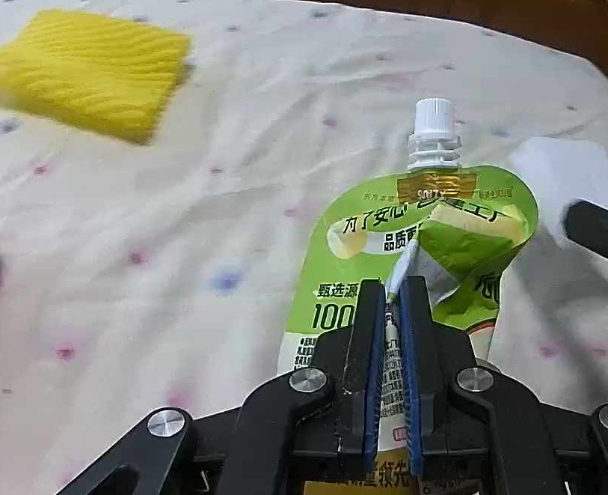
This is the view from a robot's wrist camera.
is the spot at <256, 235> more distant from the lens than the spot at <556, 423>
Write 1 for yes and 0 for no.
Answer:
1
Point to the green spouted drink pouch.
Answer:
<447, 237>
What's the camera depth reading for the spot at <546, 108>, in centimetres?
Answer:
Roughly 34.1 centimeters from the viewpoint.
